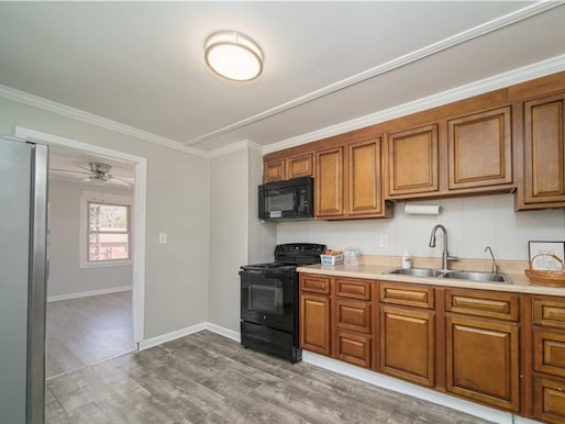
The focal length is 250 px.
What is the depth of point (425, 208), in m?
2.342
